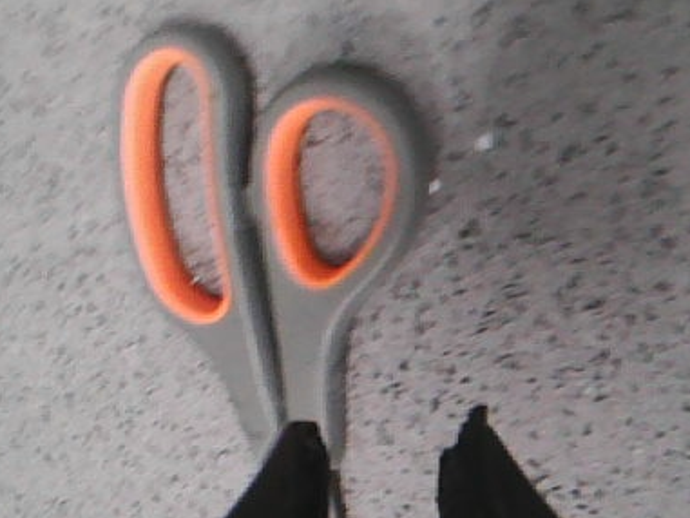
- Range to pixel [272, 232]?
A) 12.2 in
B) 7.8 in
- B
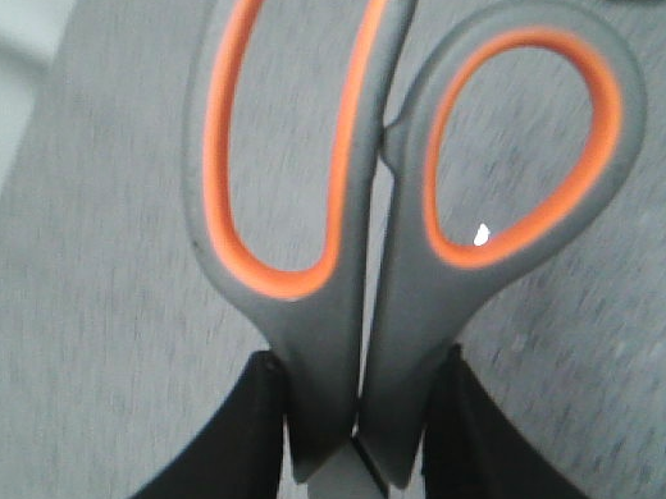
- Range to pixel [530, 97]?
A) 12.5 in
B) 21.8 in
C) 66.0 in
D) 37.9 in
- A
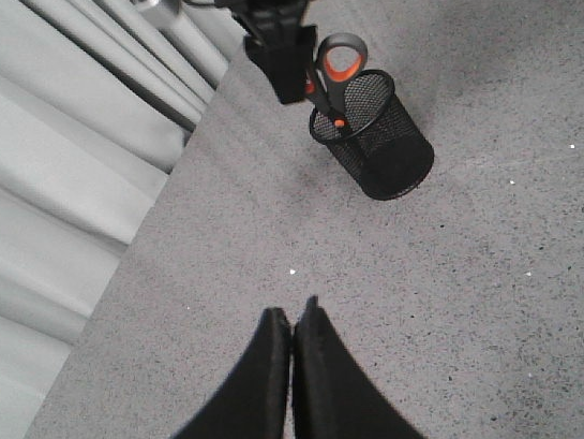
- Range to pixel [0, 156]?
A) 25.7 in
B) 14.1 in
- A
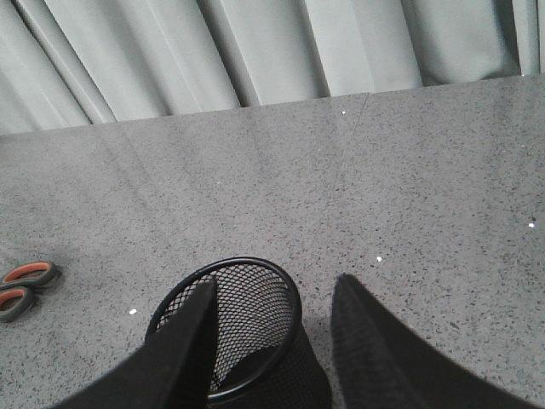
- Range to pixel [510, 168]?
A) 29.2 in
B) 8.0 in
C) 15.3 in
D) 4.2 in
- C
